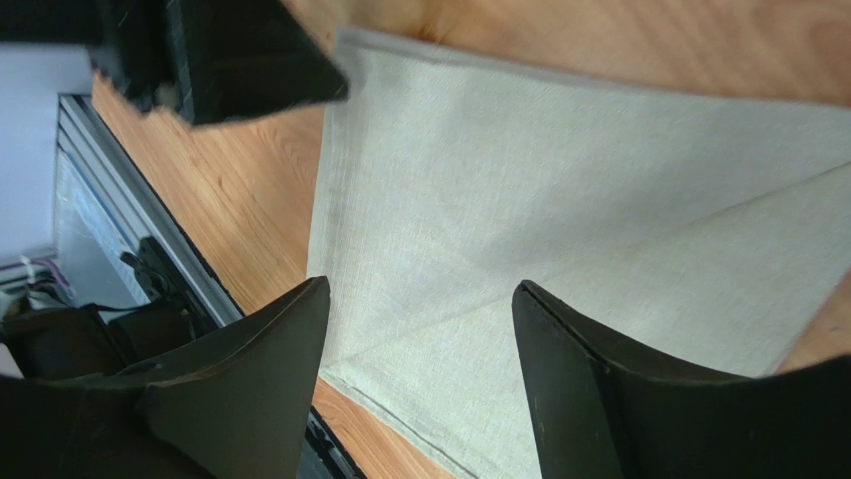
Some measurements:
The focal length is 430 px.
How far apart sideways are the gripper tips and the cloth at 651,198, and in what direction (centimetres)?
right by 9.9 centimetres
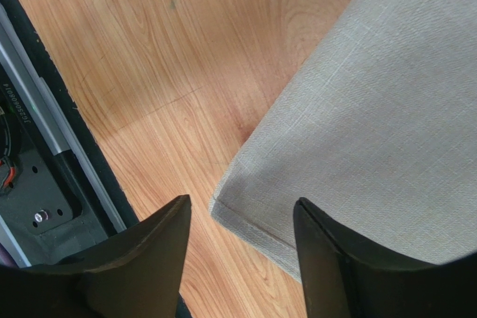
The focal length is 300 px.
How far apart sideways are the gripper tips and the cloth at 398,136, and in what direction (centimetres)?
right by 8.0 centimetres
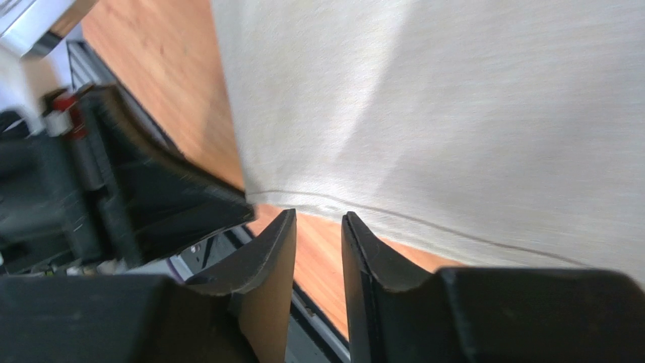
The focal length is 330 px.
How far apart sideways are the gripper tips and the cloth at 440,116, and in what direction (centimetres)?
right by 5.8 centimetres
